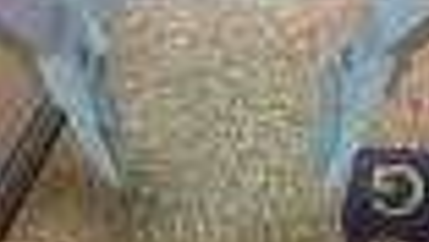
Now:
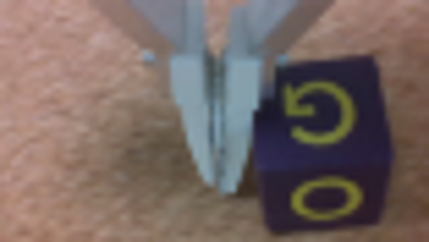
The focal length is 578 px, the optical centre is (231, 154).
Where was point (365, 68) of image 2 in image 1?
moved
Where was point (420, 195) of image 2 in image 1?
out of view
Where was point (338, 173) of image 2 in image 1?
moved
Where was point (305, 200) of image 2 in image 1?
moved
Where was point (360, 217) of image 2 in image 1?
moved
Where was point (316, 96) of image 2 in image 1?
moved
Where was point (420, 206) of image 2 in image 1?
out of view
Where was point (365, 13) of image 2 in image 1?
out of view
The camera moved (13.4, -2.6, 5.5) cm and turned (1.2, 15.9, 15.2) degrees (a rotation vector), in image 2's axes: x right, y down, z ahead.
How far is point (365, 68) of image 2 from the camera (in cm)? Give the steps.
Same point in image 1: it moved, so can't triangulate
Depth ≈ 16.1 cm
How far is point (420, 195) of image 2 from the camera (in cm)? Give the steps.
Same point in image 1: out of view, so can't triangulate
Depth ≈ 18.0 cm
